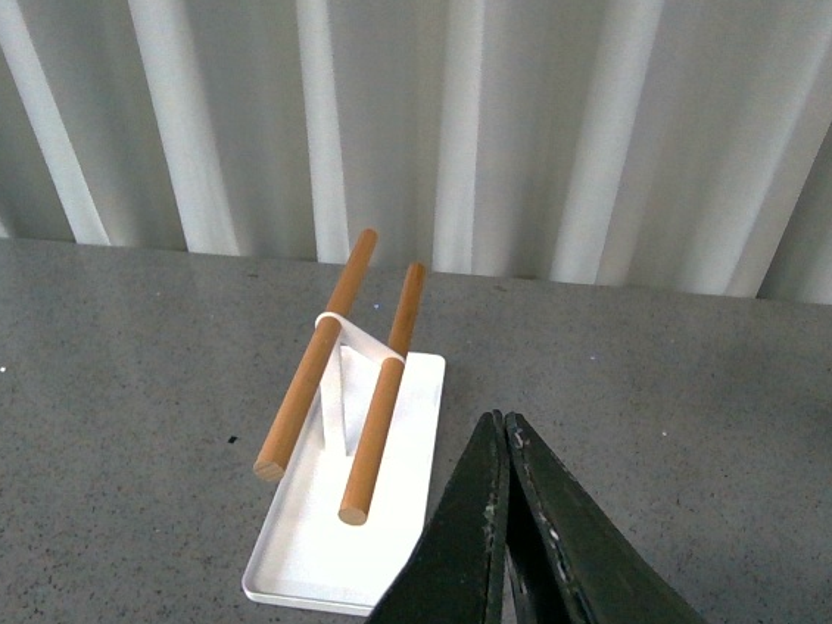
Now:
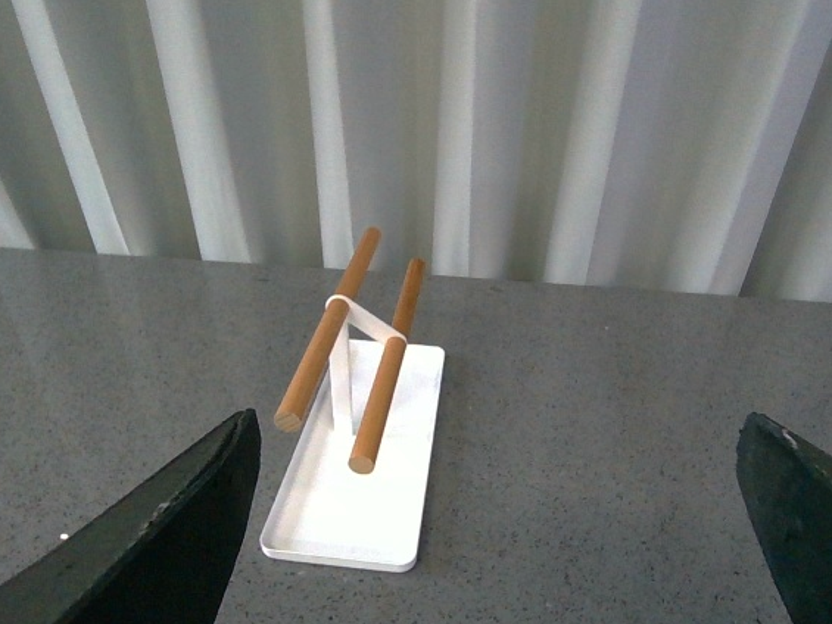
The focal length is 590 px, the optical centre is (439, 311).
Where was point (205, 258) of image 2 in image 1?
[191, 250]
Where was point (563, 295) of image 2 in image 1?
[571, 295]
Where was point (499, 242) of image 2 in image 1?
[505, 238]
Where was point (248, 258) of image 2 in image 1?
[236, 250]
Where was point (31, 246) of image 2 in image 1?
[5, 234]
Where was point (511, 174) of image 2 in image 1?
[519, 167]
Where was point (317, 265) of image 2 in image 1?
[310, 259]
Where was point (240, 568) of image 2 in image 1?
[220, 614]
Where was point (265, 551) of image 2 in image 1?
[248, 594]
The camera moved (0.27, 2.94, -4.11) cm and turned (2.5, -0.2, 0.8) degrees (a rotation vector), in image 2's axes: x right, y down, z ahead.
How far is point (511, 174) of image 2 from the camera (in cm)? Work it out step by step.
In image 1: (519, 167)
Lens distortion: small
Without the rotation = (519, 167) rotated by (-2.5, 0.2, -0.8) degrees = (518, 193)
Shift in y = 193 − 174 = 19 px
Pixels from centre = 193 − 311 = -118 px
Depth = (focal length × move down − pixels from centre × move ahead) / shift = (590 × 2.94 − (-118) × (-4.11)) / 19 = (1734.6 − 484.98) / 19 = 1249.62 / 19 = 65.8 cm
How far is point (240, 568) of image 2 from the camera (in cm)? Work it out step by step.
In image 1: (220, 614)
Lens distortion: small
Without the rotation = (220, 614) rotated by (-2.5, 0.2, -0.8) degrees = (222, 650)
Shift in y = 650 − 568 = 82 px
Pixels from centre = 650 − 311 = 339 px
Depth = (focal length × move down − pixels from centre × move ahead) / shift = (590 × 2.94 − 339 × (-4.11)) / 82 = (1734.6 − (-1393.29)) / 82 = 3127.89 / 82 = 38.1 cm
